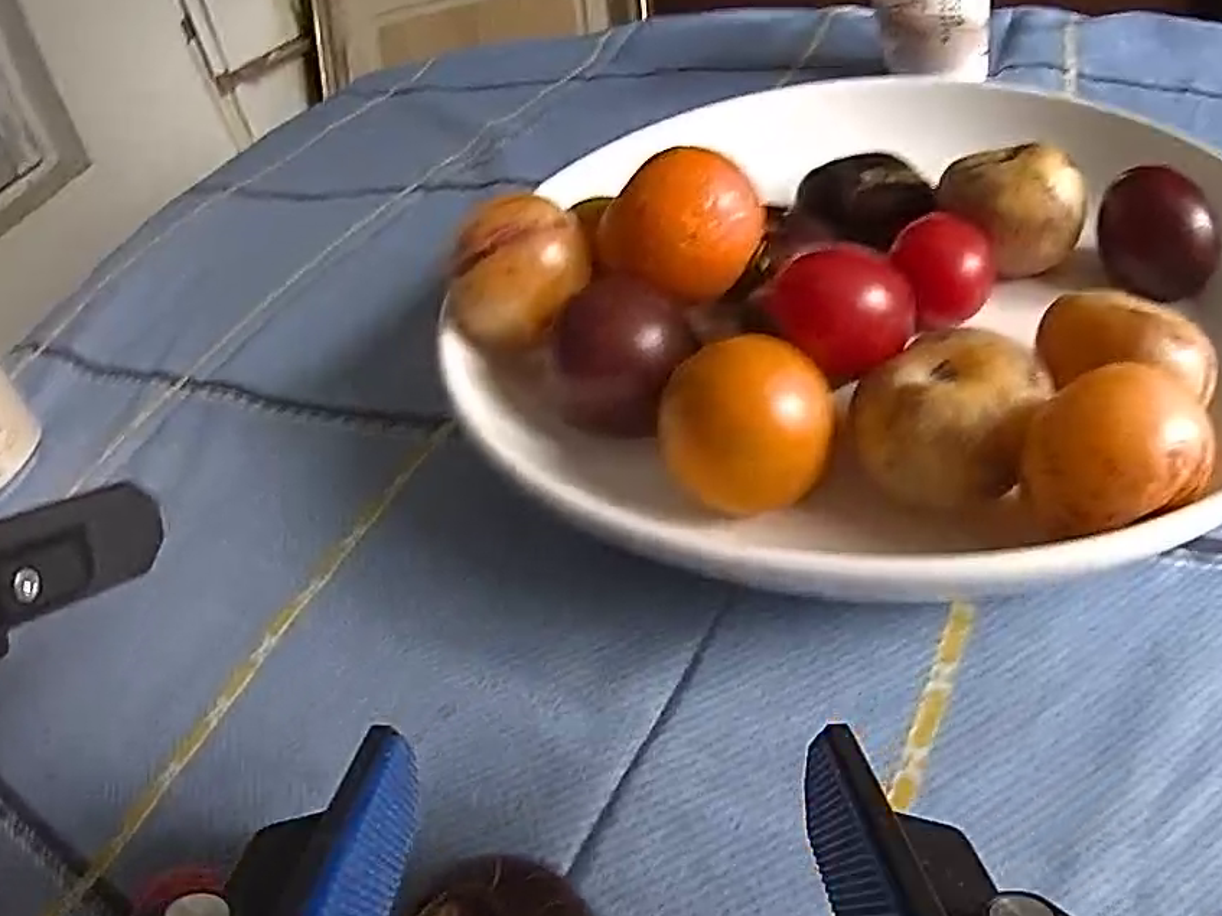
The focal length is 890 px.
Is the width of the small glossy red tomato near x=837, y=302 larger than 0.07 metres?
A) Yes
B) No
B
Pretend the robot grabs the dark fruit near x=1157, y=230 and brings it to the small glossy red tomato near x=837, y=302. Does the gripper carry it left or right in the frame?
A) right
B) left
B
